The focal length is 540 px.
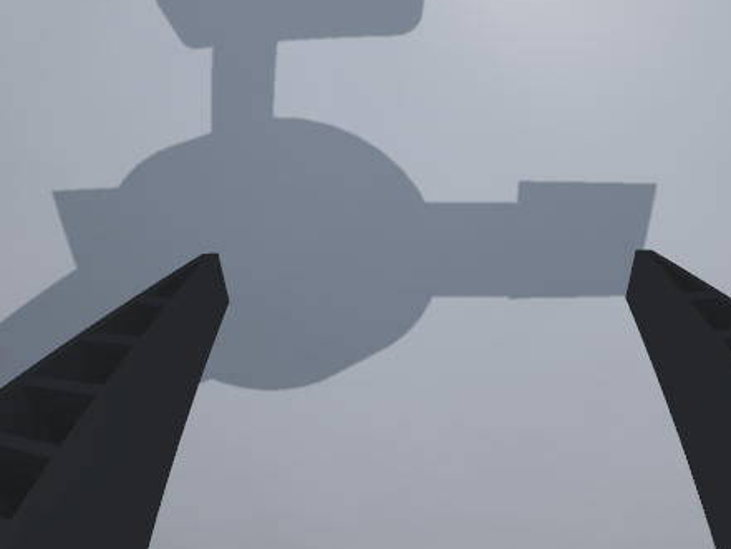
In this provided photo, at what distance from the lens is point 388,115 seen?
13.6cm

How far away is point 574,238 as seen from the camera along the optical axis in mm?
149

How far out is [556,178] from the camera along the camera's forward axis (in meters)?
0.140

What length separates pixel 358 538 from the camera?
258mm

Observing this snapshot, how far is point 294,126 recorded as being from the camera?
0.141 meters

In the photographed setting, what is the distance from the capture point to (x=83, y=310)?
190 millimetres

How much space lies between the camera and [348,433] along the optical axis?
208 millimetres

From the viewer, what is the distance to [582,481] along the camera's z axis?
21.6 centimetres

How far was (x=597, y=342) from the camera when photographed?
0.170m
